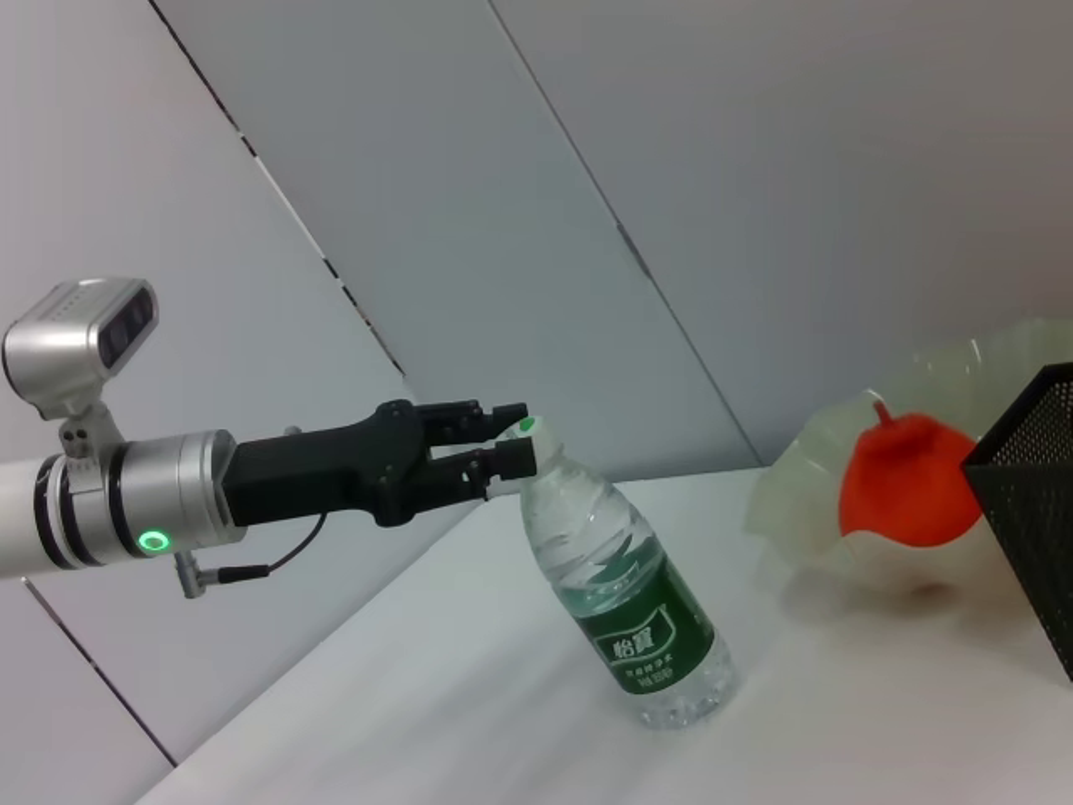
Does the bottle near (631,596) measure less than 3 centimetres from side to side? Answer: Nope
